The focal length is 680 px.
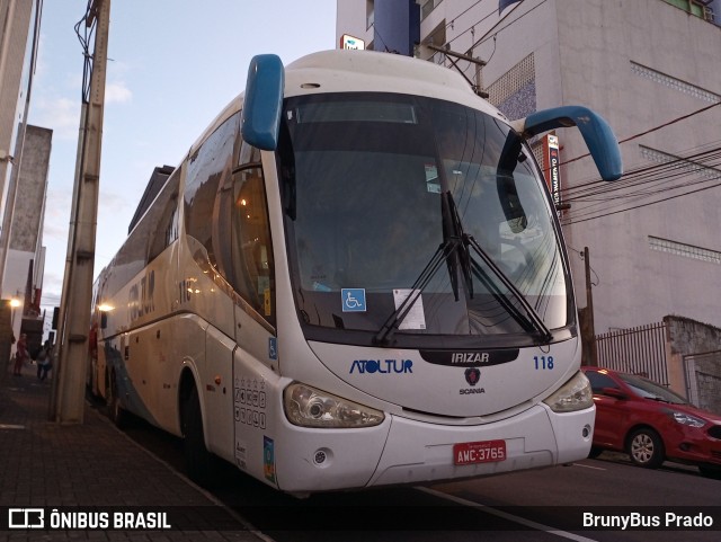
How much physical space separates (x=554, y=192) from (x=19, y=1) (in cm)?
1658

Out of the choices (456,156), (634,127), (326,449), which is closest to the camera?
(326,449)

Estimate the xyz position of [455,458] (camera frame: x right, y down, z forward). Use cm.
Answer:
(61, 120, 433)

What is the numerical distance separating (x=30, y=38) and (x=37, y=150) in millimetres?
26146

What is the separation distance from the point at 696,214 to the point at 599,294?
22.6 ft

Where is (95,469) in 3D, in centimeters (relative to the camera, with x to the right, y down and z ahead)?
(-280, 209, 713)

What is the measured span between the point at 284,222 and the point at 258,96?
841 mm

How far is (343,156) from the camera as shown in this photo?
4879 mm

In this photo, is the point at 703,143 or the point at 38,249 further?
the point at 38,249

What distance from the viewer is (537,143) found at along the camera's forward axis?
73.8 ft

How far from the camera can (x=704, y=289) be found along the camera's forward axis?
25.6 metres

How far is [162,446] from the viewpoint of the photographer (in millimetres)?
9750

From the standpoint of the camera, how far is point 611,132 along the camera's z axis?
18.0 ft

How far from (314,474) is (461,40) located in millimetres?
28935

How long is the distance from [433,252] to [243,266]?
141 centimetres

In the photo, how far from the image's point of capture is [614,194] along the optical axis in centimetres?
2377

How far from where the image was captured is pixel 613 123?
24516 millimetres

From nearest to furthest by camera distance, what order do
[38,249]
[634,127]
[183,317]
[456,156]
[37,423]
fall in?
[456,156]
[183,317]
[37,423]
[634,127]
[38,249]

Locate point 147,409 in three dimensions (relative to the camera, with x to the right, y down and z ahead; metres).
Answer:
(-2.66, 1.73, 8.43)

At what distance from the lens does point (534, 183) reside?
5570 mm

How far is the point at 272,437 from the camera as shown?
4.29 m

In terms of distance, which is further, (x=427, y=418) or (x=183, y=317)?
(x=183, y=317)

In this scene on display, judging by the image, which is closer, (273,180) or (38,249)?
(273,180)
